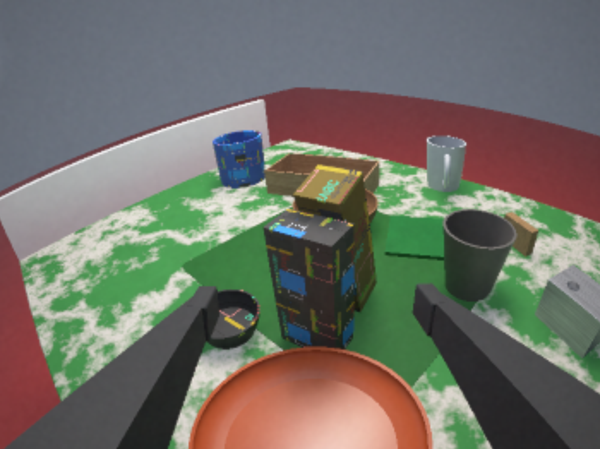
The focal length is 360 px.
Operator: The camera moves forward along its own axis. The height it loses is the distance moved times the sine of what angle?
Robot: 30°
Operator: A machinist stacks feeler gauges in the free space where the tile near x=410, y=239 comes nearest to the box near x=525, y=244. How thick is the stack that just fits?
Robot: 68 mm
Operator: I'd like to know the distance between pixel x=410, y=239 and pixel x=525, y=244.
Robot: 164 mm
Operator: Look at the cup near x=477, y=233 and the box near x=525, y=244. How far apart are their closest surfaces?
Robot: 81 mm
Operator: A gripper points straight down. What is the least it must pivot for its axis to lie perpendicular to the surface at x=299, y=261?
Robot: 90°
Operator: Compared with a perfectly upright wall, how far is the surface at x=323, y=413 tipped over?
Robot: 90°
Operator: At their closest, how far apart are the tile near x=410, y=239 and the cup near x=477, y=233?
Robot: 17 mm
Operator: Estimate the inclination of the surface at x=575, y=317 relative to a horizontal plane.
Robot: 90°
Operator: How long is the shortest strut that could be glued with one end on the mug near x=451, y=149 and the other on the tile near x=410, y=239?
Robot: 80 mm
